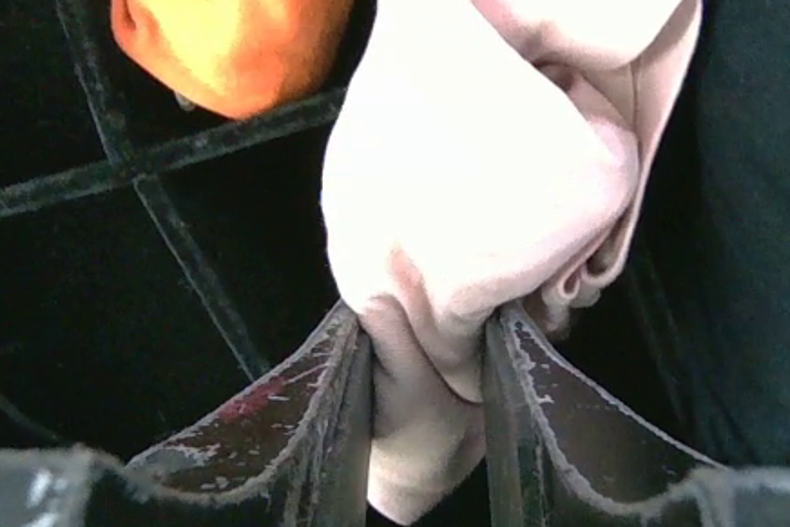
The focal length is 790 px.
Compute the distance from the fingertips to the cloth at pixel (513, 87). 6.1 centimeters
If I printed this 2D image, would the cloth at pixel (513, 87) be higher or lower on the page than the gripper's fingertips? higher
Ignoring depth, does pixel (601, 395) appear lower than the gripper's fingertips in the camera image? yes
